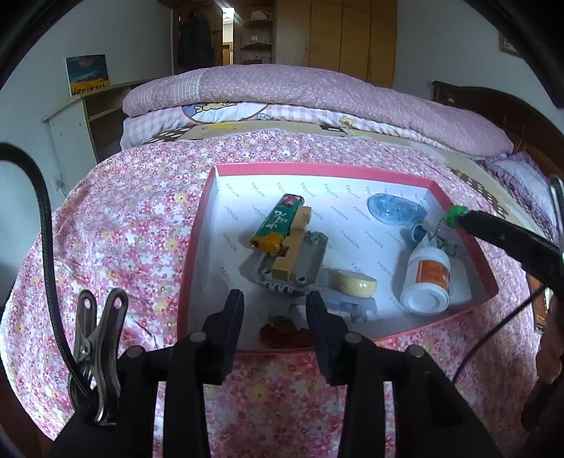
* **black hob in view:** NO
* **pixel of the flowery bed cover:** [123, 225]
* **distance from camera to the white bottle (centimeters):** 12.1
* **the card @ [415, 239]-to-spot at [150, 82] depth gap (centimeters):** not visible
